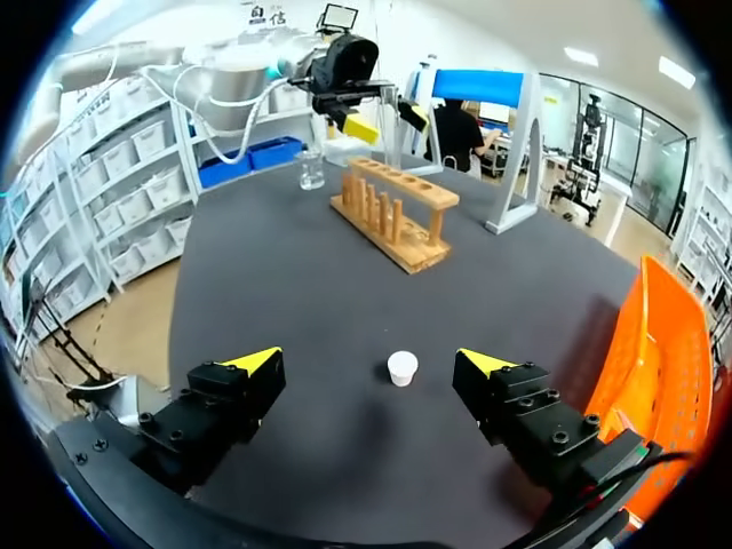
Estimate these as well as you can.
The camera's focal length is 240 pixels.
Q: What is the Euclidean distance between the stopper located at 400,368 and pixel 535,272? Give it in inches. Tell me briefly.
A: Close to 9.3 inches.
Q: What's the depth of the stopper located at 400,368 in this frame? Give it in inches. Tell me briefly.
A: Looks like 6.3 inches.
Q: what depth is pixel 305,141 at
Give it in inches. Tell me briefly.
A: 85.8 inches, roughly.
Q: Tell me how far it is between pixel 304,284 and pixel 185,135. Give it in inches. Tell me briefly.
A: 72.1 inches
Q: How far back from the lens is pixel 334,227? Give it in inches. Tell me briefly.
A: Close to 14.9 inches.
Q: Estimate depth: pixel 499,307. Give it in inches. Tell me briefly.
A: Roughly 9.1 inches from the viewpoint.
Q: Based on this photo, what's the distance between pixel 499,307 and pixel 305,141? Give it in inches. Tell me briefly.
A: Just about 98.2 inches.
